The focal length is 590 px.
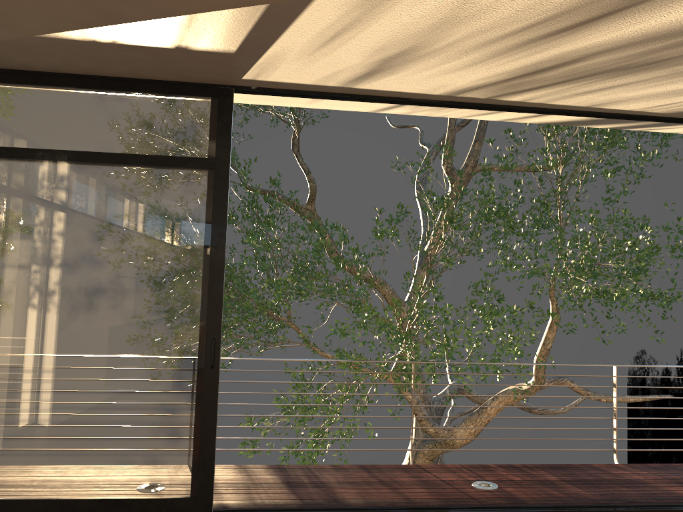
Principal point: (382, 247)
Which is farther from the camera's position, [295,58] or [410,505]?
[410,505]

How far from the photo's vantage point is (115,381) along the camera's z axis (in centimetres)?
331

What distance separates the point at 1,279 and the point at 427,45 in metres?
2.67

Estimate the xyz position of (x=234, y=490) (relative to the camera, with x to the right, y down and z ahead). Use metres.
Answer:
(-0.95, 1.55, 3.75)

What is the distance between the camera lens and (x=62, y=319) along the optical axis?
3.30 metres

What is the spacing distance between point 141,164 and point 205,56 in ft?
3.03

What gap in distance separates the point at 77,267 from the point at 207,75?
4.31 ft

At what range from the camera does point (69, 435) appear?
326 centimetres

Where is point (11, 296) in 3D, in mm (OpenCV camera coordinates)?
(-2067, 274, 3283)

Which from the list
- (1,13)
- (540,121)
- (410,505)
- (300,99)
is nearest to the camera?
(1,13)

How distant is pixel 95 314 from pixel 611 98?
315cm

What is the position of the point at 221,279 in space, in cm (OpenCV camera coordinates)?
(-94, 19, 342)

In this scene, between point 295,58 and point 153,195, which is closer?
point 295,58

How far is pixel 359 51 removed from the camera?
257 cm

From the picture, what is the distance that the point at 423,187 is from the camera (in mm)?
14608

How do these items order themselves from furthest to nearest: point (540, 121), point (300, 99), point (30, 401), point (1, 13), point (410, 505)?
point (540, 121) > point (300, 99) > point (410, 505) > point (30, 401) > point (1, 13)

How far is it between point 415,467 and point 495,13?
3.42 metres

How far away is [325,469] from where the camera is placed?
4.25 meters

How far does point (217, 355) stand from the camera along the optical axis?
338 cm

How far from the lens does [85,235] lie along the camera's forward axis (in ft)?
11.0

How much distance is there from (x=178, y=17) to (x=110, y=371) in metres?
2.06

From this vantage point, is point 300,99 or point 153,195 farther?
point 300,99

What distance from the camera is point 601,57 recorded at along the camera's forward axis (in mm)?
2464
